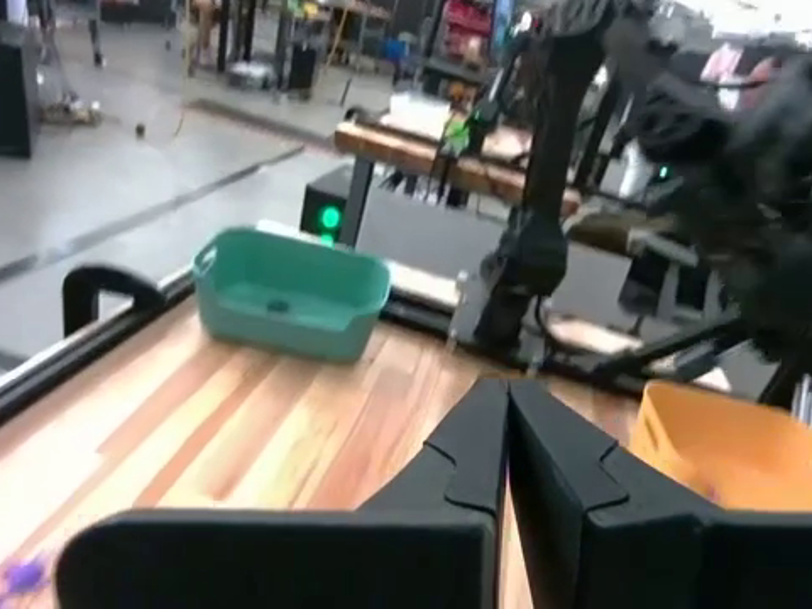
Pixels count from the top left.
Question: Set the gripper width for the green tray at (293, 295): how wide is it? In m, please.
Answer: 0.191 meters

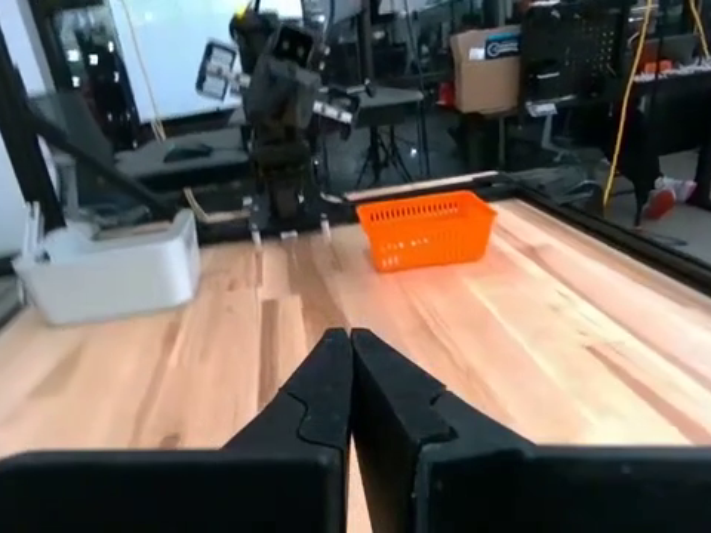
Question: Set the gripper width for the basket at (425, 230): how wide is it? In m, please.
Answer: 0.140 meters

